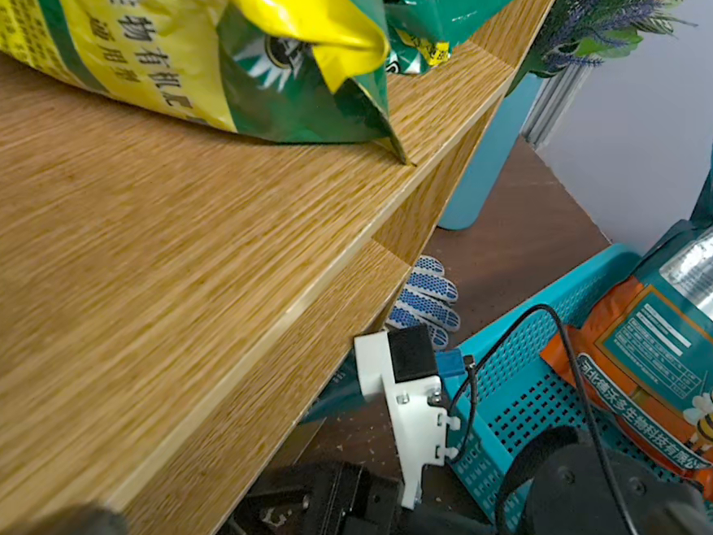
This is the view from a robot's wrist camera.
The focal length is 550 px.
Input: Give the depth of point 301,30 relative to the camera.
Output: 8.5 centimetres
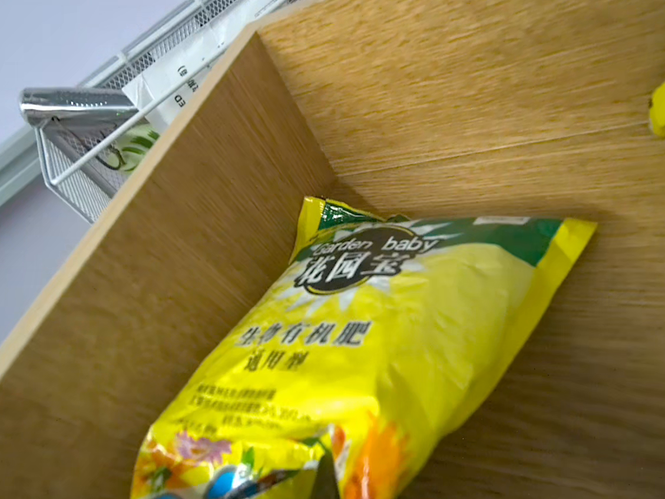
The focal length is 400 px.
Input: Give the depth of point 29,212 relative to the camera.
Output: 39.0 centimetres
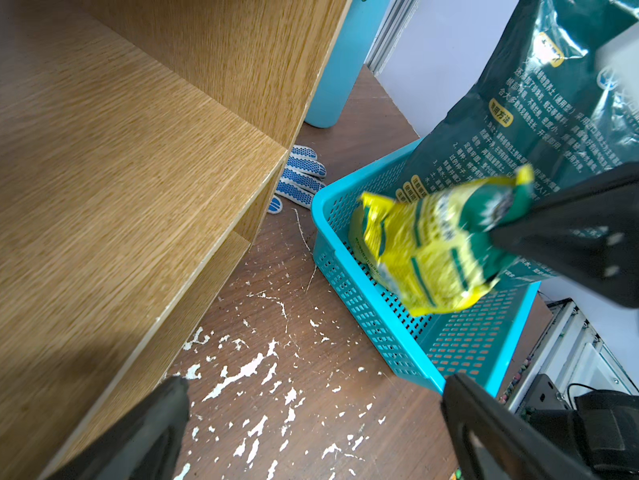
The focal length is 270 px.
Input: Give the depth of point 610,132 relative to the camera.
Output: 22.4 centimetres
